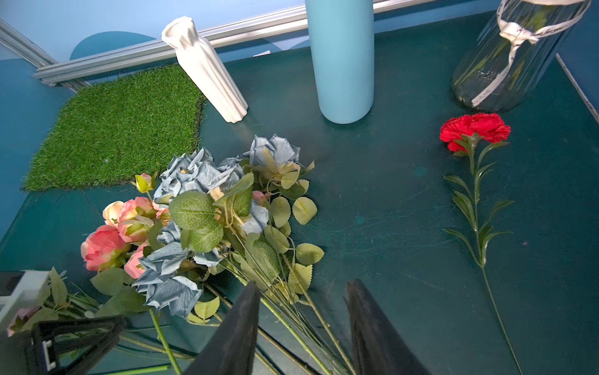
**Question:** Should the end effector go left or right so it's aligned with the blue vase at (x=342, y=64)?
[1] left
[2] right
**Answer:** [2] right

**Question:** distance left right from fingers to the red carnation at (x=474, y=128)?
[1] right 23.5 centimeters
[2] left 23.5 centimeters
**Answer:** [1] right 23.5 centimeters

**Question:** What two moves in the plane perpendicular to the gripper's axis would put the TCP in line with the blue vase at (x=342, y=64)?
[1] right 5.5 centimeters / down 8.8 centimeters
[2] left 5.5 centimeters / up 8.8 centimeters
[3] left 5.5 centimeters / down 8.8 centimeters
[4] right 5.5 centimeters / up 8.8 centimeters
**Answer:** [4] right 5.5 centimeters / up 8.8 centimeters

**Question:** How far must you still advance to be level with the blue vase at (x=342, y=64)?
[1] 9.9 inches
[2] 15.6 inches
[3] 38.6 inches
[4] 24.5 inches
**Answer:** [1] 9.9 inches

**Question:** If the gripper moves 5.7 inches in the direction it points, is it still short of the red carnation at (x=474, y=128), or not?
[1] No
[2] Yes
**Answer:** [2] Yes

